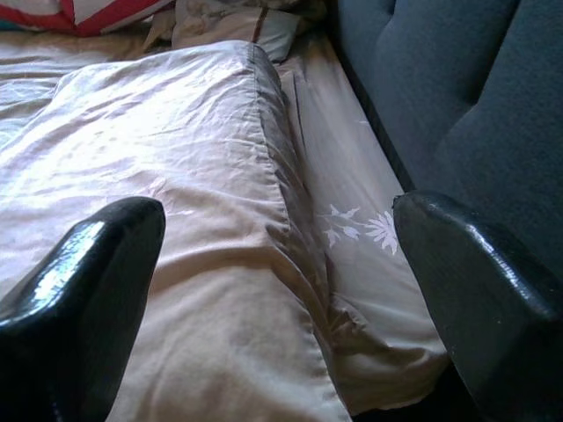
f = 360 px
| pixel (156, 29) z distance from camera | 84.1 cm |
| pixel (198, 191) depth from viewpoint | 33.6 cm |
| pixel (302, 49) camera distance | 83.4 cm |
